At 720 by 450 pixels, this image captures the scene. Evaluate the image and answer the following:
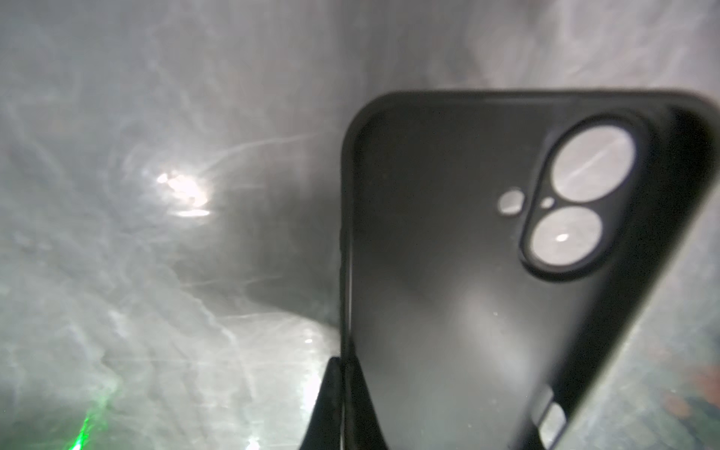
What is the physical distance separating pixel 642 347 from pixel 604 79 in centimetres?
20.0

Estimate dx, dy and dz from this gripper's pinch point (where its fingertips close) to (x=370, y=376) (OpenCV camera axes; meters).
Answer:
(0.013, 0.018, 0.030)

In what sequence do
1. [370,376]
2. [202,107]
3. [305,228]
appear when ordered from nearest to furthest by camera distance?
[202,107] < [305,228] < [370,376]

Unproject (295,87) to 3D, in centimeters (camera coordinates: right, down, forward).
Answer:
(-1.4, -3.6, 6.9)

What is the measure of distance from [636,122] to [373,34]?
0.337ft

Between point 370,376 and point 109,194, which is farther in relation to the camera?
point 370,376

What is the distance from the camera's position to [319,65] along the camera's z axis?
0.068m

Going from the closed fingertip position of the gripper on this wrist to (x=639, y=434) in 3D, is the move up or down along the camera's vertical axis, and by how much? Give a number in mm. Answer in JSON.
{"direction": "down", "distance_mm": 156}

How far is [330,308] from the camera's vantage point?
4.10 inches

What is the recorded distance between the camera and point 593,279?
117mm

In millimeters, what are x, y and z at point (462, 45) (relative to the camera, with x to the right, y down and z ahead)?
(35, -50, 74)

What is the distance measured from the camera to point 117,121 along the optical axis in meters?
0.063

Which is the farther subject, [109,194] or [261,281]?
[261,281]

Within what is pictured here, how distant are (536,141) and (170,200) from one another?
12.0 centimetres

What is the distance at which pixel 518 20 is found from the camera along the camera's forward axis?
0.244ft

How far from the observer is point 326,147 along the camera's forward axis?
3.03 inches

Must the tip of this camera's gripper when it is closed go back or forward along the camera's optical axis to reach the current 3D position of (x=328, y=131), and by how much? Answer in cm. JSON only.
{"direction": "back", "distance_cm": 1.9}

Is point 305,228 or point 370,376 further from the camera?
point 370,376

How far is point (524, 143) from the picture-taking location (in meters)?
0.086

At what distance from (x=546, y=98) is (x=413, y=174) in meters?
0.051

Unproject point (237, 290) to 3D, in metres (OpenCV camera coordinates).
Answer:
(-0.039, 0.021, 0.090)

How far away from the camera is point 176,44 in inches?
2.34

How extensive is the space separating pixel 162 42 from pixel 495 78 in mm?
93

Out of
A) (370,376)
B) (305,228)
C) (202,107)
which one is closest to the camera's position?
(202,107)

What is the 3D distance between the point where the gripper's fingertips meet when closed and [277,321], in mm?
32

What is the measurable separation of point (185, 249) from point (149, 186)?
0.020 metres

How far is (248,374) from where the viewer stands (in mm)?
109
